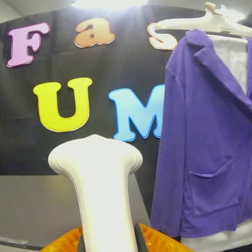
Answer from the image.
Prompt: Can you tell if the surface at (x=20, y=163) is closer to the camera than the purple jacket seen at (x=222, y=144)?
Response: no

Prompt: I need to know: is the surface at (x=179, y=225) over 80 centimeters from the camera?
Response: no

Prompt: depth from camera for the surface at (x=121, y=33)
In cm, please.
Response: Depth: 99.4 centimeters.

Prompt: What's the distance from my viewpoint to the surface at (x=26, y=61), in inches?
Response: Depth: 35.1 inches.

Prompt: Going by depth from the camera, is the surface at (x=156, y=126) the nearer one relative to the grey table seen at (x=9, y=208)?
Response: no

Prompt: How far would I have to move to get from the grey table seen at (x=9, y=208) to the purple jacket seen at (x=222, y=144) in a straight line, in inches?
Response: approx 19.4 inches

